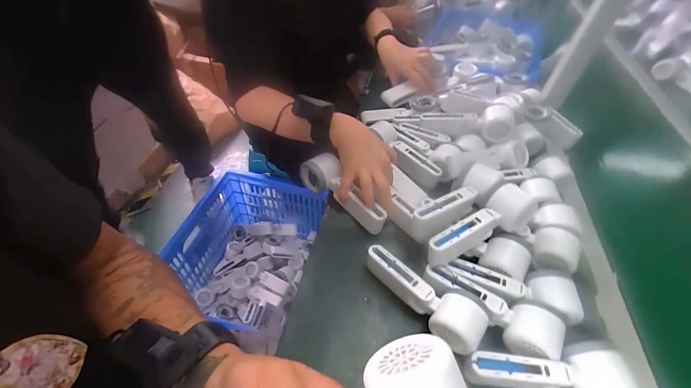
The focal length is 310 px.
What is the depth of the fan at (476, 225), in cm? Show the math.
Opposite edges: (434, 266), (530, 195)
Real span ≈ 15.9 cm
Span in the image = √((530 − 434)² + (266 − 195)²) = 119 px
Distance from the camera = focal length × real span ÷ span in the image = 310 × 15.9 ÷ 119 = 41.4 cm
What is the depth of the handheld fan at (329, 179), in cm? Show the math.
Opposite edges: (303, 162), (385, 222)
Real span ≈ 16.3 cm
Span in the image = √((385 − 303)² + (222 − 162)²) = 102 px
Distance from the camera = focal length × real span ÷ span in the image = 310 × 16.3 ÷ 102 = 49.5 cm
